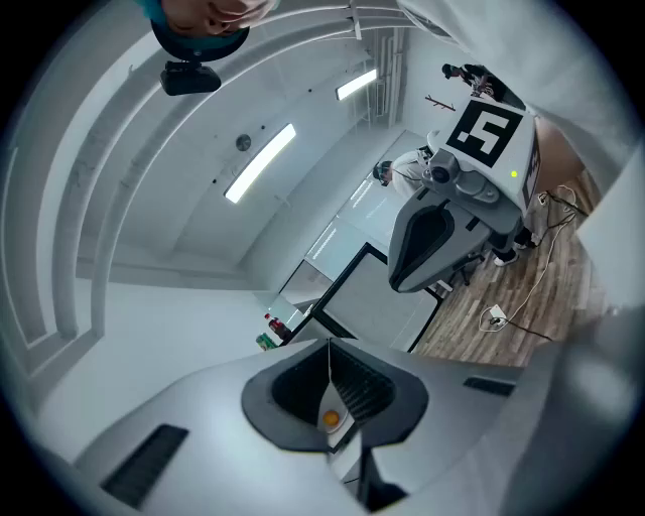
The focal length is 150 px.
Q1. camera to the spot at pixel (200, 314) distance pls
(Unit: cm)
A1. The spot at pixel (200, 314) sits about 120.7 cm away.

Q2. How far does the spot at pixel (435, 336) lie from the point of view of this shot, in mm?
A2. 1522 mm, roughly.

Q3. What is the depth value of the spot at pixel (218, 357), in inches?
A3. Approximately 37.3 in.

